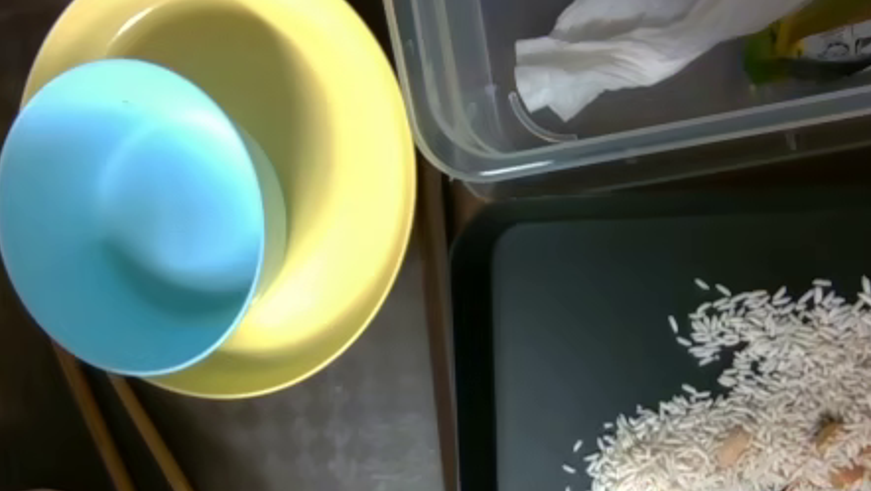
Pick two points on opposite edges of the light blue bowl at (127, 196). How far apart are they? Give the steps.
Real size ≈ 12.1 cm
Opposite edges: (129, 62), (129, 373)
Size in pixels = 373 - 62 = 311 px
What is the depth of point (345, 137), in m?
0.27
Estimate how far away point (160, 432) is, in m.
0.32
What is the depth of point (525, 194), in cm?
24.2
